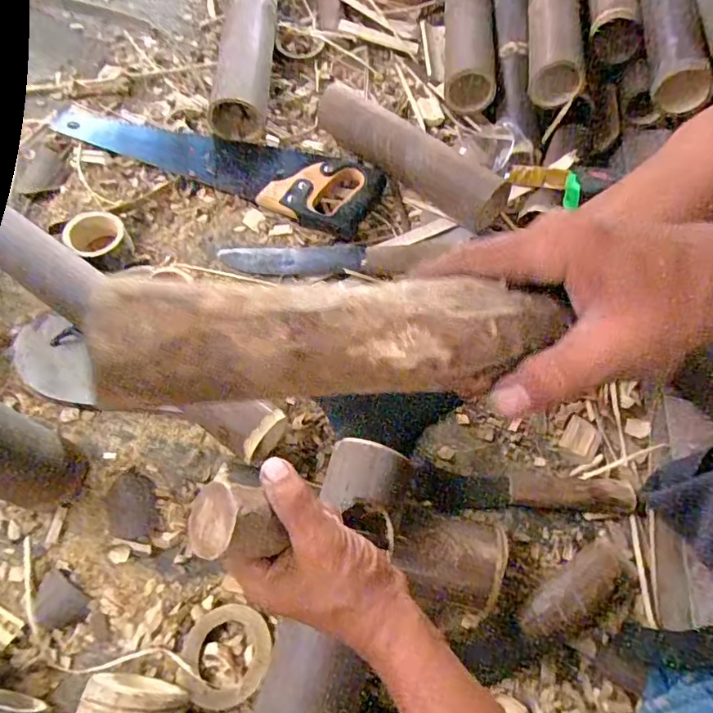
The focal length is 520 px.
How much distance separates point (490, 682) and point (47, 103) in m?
0.879

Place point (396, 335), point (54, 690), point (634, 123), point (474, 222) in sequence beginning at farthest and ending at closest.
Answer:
1. point (634, 123)
2. point (474, 222)
3. point (54, 690)
4. point (396, 335)

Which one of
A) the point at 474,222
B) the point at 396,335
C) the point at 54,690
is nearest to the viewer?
the point at 396,335

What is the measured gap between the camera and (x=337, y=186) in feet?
2.232

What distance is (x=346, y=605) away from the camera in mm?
305

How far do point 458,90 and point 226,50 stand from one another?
32.4 cm

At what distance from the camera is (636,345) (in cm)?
21.2

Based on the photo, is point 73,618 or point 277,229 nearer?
point 73,618

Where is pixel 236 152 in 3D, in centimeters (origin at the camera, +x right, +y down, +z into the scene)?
(-16.2, -27.7, 70.6)

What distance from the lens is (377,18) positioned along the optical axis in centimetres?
85.9

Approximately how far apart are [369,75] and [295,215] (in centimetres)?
32.1

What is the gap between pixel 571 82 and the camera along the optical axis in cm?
69.1

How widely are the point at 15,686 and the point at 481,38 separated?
0.917 metres

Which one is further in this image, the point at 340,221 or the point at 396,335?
the point at 340,221

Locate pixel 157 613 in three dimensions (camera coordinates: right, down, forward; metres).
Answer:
(-0.183, 0.236, 0.479)

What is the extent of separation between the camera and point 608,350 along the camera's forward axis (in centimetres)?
21.4

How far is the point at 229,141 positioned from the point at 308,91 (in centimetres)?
16.6

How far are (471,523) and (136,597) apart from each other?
1.062ft

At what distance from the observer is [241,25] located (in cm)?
71.5

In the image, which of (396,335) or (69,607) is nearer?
(396,335)

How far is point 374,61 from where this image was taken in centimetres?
83.2

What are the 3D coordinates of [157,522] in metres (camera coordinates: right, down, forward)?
(-0.194, 0.161, 0.507)

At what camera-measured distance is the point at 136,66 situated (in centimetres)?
77.0
